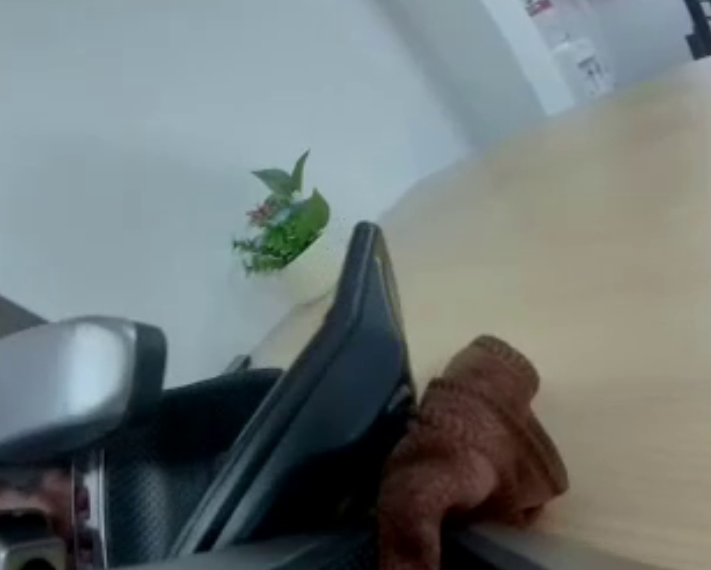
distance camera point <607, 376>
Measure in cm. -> 13.0
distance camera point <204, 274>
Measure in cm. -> 62.2
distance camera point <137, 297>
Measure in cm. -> 55.3
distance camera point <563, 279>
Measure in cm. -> 20.8
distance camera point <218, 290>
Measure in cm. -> 63.0
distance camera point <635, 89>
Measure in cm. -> 45.1
